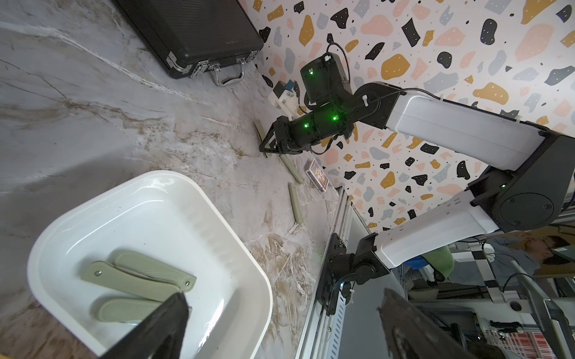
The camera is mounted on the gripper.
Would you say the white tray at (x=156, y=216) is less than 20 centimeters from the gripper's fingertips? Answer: No
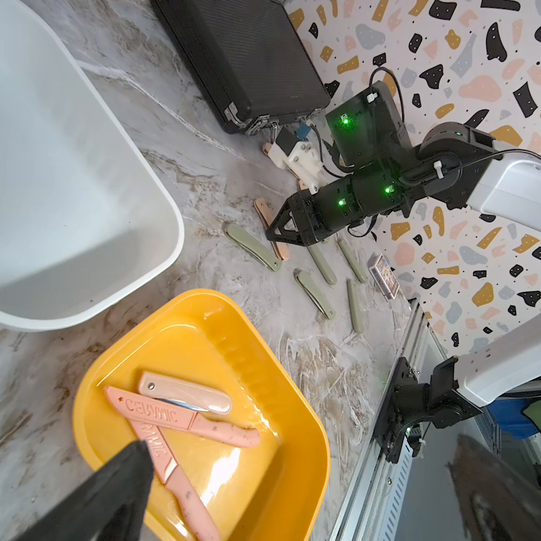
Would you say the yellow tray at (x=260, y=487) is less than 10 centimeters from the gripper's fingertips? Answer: No
